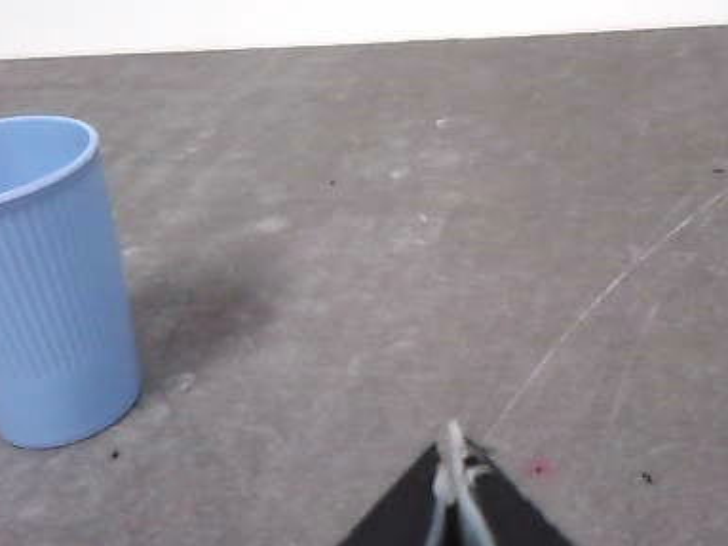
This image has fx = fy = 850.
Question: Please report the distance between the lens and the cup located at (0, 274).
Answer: 269 mm

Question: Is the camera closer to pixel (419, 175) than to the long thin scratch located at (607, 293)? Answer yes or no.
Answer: no

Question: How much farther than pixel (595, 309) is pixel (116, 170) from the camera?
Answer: 208 mm

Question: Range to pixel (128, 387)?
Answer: 350 mm

